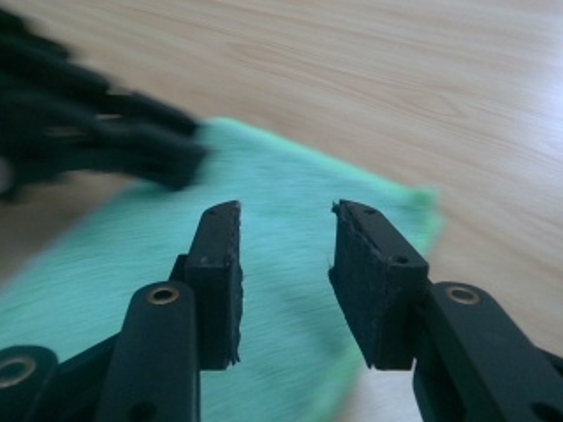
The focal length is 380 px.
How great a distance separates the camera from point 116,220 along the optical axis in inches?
6.68

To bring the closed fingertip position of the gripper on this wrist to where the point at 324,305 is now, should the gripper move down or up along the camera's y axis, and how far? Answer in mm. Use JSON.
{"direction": "down", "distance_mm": 27}

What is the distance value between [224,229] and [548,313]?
122 mm

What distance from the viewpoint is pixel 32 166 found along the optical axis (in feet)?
0.405

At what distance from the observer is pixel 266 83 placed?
231 mm

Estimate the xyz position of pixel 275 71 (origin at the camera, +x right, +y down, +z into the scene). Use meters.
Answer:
(-0.004, -0.087, 0.238)

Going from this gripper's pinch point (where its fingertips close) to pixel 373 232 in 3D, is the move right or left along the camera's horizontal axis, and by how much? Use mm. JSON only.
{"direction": "right", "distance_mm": 19}

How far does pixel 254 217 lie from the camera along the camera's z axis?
168mm

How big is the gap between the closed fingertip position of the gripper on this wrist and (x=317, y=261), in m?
0.043

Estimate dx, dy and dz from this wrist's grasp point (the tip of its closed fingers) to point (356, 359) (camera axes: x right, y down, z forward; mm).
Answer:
(24, 44, 18)

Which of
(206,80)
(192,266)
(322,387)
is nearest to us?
(192,266)

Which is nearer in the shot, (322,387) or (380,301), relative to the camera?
(380,301)

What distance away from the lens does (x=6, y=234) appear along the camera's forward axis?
0.571 ft

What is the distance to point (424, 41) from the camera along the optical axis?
247 millimetres

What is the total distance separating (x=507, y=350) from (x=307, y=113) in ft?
0.567

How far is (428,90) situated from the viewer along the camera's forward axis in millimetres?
217

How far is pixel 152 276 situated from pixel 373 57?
0.186 meters

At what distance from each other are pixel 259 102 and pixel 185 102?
0.045 m

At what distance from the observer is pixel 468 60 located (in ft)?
0.758

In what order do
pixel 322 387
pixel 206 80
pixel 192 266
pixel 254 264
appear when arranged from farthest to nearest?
pixel 206 80 > pixel 254 264 > pixel 322 387 > pixel 192 266

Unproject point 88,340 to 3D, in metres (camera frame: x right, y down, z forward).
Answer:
(-0.066, 0.044, 0.126)

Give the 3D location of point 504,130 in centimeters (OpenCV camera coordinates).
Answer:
(10.9, -3.9, 19.4)

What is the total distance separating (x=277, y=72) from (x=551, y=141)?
0.487 feet

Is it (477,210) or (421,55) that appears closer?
(477,210)

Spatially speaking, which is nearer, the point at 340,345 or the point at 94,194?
the point at 340,345

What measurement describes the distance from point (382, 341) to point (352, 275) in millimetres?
17

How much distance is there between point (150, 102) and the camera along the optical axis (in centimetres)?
16.9
